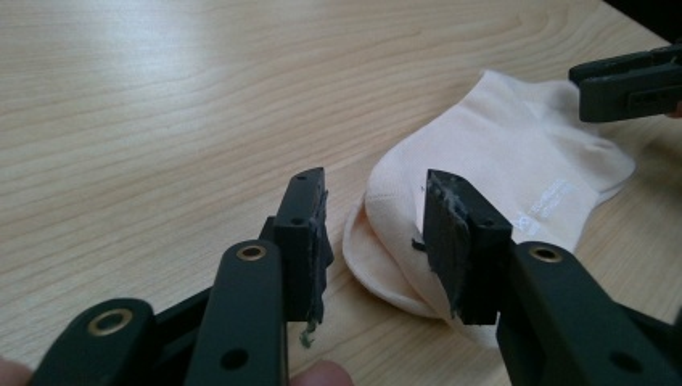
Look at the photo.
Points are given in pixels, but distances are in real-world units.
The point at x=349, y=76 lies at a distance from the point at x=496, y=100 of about 7.9 cm.
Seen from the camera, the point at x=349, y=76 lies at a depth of 19.6 cm.
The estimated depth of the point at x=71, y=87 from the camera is 14.0 cm.
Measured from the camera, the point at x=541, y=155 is 17.3 cm away.
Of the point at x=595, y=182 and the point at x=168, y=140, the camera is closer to the point at x=168, y=140.
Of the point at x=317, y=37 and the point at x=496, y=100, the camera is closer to the point at x=496, y=100.
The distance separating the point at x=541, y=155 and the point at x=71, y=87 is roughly 21.4 cm.
